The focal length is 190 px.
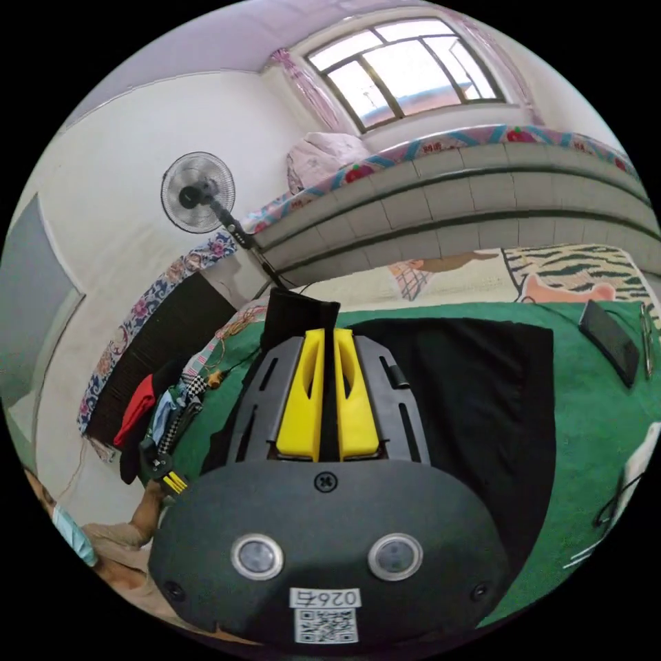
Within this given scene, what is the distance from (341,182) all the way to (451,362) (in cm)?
101.4

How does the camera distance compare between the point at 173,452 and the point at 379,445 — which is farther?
the point at 173,452

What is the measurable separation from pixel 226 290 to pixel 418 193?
1397 mm

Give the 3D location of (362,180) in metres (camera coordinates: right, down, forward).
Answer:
(0.157, -0.794, 0.797)

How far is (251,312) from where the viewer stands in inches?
38.69

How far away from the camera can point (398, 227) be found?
0.950 meters

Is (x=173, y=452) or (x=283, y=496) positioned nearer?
(x=283, y=496)

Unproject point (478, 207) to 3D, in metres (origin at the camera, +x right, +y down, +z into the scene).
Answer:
(0.729, -0.637, 0.672)

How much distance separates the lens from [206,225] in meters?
0.893

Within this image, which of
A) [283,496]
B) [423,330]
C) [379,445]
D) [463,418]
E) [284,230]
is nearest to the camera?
[283,496]

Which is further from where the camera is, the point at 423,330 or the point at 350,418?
the point at 423,330

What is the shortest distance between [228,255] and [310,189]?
2.616 ft

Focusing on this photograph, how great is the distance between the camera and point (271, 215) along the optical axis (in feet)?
3.739

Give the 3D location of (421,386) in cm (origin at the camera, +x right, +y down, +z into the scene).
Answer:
(15.6, 8.8, 31.1)

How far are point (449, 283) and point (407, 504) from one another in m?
0.529

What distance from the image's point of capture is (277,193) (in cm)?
166.6

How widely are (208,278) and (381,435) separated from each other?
1.502 meters

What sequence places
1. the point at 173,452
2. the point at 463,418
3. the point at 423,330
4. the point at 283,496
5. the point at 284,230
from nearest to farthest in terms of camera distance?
the point at 283,496 < the point at 463,418 < the point at 423,330 < the point at 173,452 < the point at 284,230

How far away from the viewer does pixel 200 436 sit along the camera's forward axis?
56.2cm

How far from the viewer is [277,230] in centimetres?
123.3

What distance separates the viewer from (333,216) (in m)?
1.029

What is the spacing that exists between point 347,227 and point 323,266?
14.89 inches

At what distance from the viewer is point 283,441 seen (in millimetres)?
61
